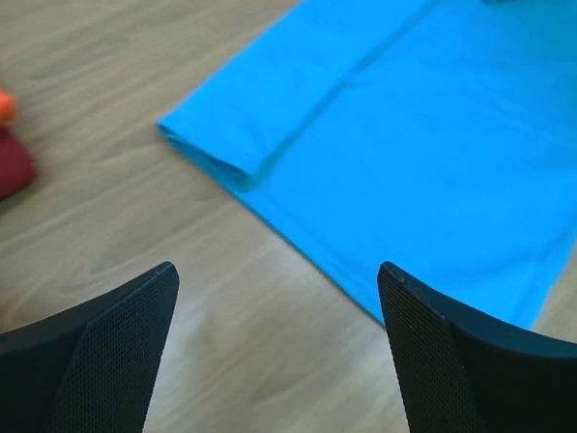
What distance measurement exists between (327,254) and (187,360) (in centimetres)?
13.1

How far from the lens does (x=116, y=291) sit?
0.110 metres

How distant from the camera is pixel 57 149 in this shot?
0.987 feet

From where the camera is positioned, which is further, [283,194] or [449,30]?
[449,30]

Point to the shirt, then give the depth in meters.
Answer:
(444,130), 0.356 meters

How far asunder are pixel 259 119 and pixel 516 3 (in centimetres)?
33.5

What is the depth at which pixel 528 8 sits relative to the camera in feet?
1.389

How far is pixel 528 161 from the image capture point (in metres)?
0.360

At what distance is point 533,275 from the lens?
0.325 m

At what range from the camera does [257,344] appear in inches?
11.00

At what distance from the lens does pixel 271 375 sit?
0.274 m

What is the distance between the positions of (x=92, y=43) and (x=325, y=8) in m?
0.220

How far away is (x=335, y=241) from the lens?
309 mm

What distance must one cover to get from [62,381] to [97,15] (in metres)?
0.365

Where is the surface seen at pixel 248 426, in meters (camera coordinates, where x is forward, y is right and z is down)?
(0.262, -0.028, 0.148)

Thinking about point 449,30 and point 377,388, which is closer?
point 377,388

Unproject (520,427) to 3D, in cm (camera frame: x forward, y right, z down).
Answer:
(6.0, 3.8, 3.4)

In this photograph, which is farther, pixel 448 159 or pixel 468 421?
pixel 448 159
